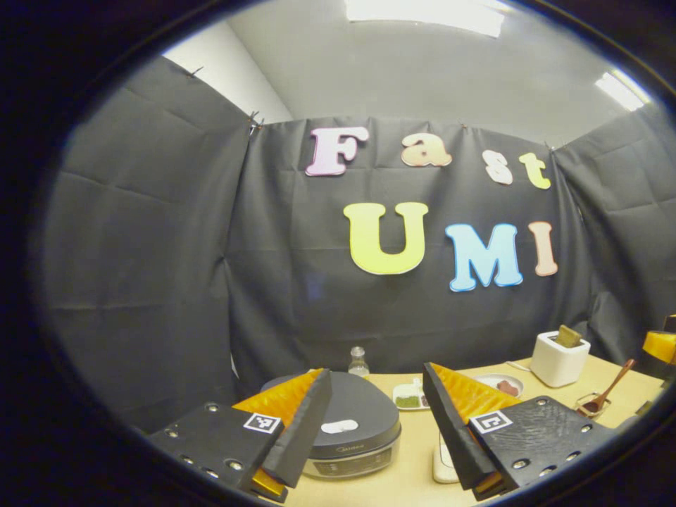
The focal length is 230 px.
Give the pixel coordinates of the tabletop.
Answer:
(413,465)

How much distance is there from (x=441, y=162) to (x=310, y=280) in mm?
874

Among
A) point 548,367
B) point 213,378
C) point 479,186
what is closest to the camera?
point 548,367

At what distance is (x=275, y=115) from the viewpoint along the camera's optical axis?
7.512 ft

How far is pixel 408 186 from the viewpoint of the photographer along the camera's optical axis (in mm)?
934

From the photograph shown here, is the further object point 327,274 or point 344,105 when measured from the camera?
point 344,105

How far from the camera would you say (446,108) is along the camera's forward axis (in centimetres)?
193.4

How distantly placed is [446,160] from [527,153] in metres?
0.573

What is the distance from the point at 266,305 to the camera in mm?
925

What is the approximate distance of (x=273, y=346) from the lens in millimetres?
905

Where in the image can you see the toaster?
(559,360)

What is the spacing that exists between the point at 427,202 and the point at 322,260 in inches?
21.13

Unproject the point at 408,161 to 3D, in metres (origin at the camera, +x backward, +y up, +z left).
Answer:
(-0.967, 0.509, -0.323)

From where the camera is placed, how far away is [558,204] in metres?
0.732

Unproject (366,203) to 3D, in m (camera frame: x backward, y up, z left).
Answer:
(-0.952, 0.246, -0.120)

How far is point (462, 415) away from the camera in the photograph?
66 mm

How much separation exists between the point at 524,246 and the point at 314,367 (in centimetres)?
113.4

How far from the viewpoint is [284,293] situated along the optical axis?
92.9cm
